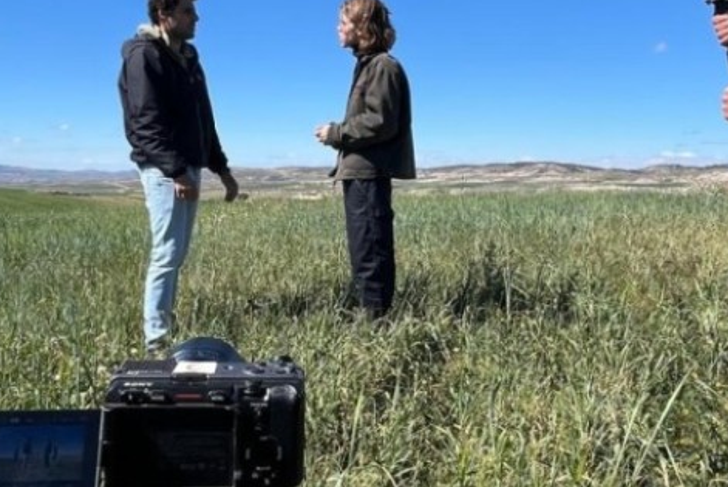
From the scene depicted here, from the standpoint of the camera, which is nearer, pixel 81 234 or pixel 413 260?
pixel 413 260

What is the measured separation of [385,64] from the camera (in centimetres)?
419

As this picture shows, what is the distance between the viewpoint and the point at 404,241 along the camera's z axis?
7594mm

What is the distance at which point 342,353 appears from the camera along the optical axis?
3383 millimetres

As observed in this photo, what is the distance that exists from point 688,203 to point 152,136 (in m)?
9.28

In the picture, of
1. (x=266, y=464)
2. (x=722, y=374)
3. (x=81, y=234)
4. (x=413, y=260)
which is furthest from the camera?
(x=81, y=234)

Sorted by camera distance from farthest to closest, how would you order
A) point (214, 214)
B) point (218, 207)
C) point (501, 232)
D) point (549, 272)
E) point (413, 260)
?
point (218, 207)
point (214, 214)
point (501, 232)
point (413, 260)
point (549, 272)

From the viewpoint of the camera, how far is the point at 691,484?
2.35m

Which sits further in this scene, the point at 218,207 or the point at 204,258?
the point at 218,207

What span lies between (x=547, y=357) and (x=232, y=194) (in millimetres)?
2486

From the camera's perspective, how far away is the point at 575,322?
385cm

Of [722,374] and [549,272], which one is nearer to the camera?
[722,374]

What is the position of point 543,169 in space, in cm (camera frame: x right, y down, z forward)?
(1855, -778, 7405)

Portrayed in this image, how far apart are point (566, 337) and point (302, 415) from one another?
2.81 m

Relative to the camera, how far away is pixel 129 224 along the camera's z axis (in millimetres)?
10942

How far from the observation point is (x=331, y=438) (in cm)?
283

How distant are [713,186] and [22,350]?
52.9ft

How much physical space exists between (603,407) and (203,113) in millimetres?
3093

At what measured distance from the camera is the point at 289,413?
1002mm

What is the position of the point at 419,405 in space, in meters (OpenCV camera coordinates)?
(0.23, 0.67, 3.10)

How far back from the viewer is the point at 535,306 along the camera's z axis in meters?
4.33

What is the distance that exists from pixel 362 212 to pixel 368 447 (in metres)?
1.84

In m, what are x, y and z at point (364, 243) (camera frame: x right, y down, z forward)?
(0.00, -0.01, 4.31)
